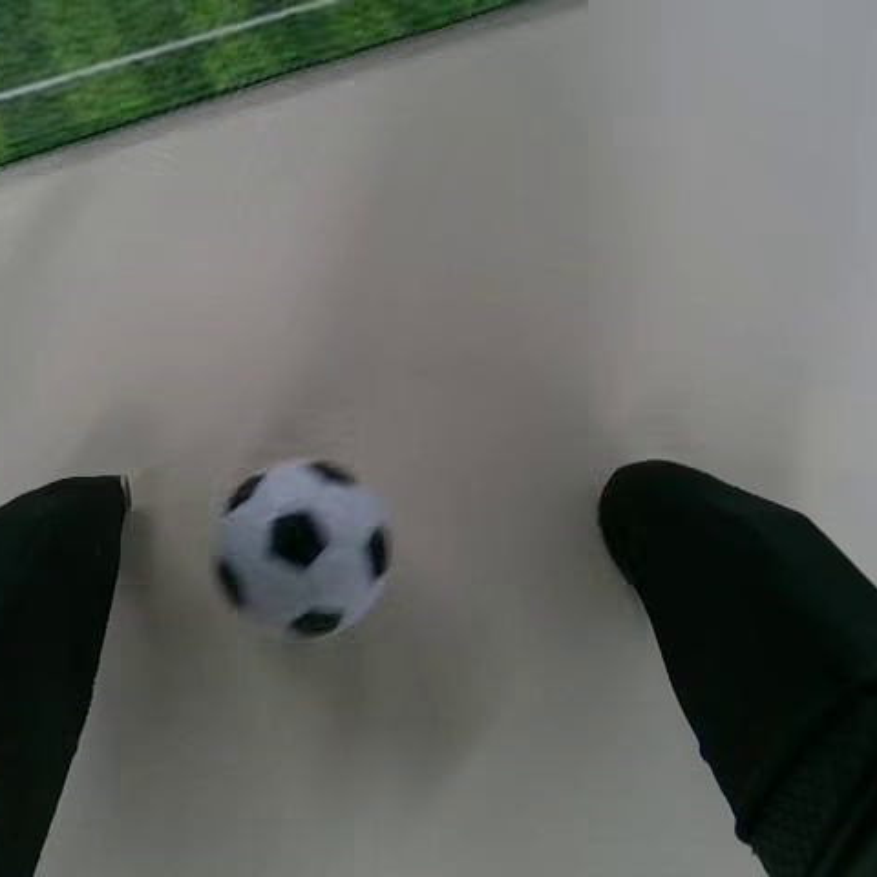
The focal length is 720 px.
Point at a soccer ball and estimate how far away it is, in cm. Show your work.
Position in the image: (304, 561)
Edge pixels: (303, 463), (303, 636)
Apparent size = 636 − 463 = 173 px
True size ≈ 2.1 cm
Depth = focal length × true size / apparent size = 720 × 2.1 / 173 = 8.7 cm
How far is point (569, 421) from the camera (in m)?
0.108
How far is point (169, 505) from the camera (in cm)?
10.3
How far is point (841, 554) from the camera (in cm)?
6.8
